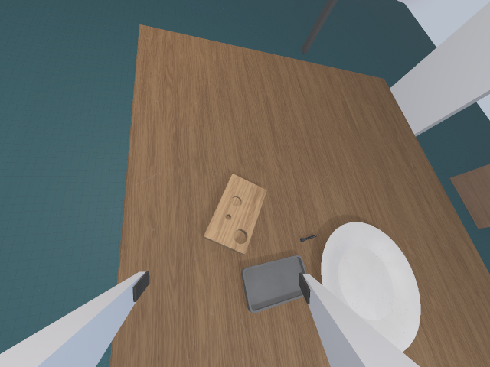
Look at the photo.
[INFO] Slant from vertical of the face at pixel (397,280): 72 degrees
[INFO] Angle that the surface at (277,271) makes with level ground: 0 degrees
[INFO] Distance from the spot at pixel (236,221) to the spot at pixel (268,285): 13 centimeters
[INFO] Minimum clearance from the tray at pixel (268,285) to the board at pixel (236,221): 2 centimeters
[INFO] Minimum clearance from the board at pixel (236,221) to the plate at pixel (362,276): 15 centimeters
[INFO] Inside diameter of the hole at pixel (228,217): 1 centimeter
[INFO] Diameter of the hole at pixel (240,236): 3 centimeters
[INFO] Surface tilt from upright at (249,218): 90 degrees
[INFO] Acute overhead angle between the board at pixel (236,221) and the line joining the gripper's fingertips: 70 degrees
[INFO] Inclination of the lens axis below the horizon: 60 degrees
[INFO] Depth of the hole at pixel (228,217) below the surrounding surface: 1 centimeter
